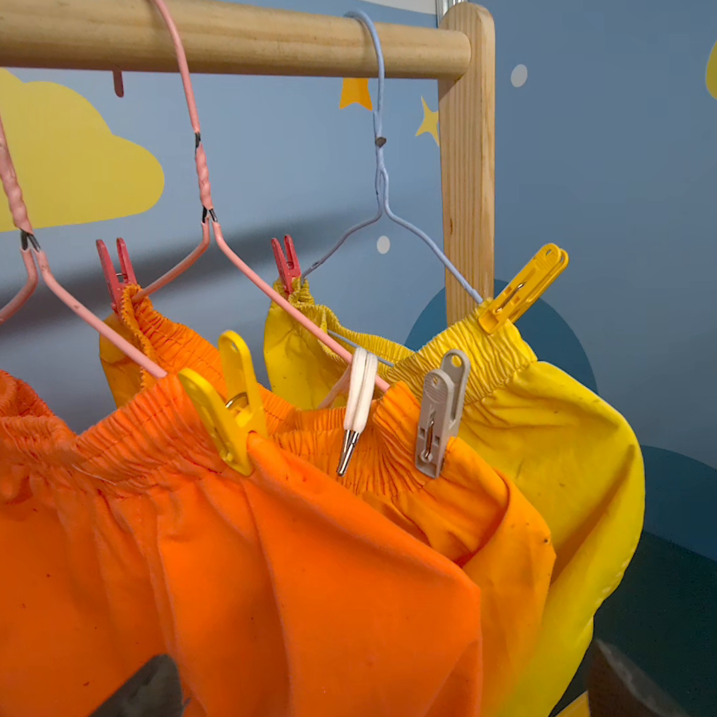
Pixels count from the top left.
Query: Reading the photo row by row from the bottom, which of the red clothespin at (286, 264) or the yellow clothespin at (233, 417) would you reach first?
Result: the yellow clothespin
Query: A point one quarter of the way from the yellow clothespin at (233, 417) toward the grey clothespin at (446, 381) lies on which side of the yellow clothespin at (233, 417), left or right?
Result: right
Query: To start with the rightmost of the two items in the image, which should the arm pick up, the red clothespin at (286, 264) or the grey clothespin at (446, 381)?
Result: the grey clothespin
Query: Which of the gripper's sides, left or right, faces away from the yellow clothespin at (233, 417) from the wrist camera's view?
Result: right
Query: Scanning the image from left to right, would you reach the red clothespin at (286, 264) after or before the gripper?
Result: before
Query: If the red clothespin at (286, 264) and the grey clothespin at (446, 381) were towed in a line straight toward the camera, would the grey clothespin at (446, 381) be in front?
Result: yes
